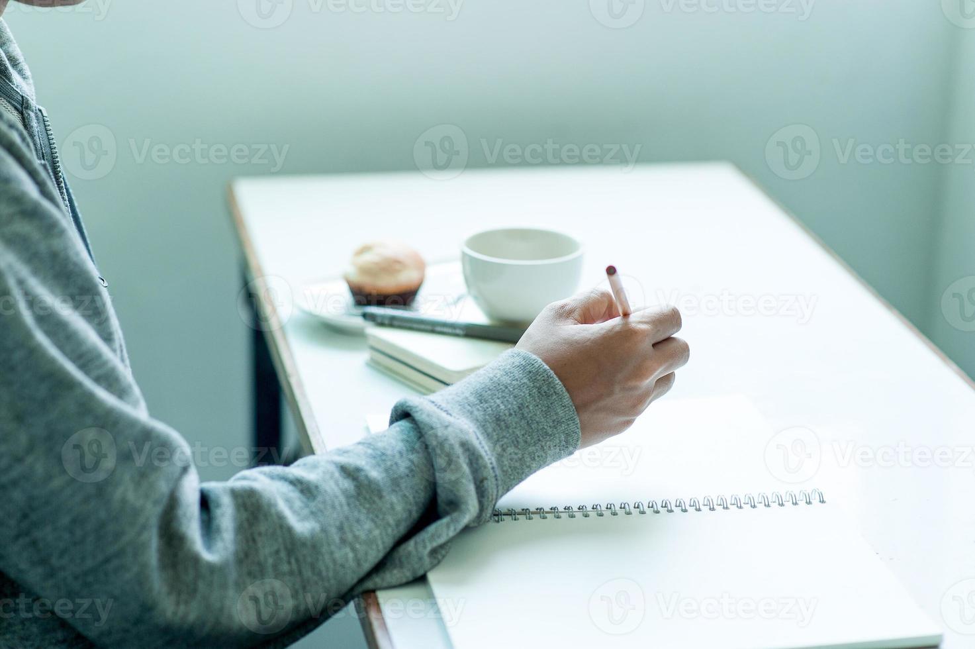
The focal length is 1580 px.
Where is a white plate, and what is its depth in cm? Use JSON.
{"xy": [427, 299], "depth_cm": 124.0}
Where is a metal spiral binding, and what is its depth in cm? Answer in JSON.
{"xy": [667, 506], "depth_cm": 96.8}
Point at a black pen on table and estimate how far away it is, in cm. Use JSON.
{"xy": [441, 324], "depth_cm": 116.5}
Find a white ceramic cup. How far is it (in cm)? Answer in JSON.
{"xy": [519, 270], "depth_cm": 113.9}
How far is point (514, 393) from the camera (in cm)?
96.6
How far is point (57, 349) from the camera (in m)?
0.83
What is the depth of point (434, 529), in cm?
91.7
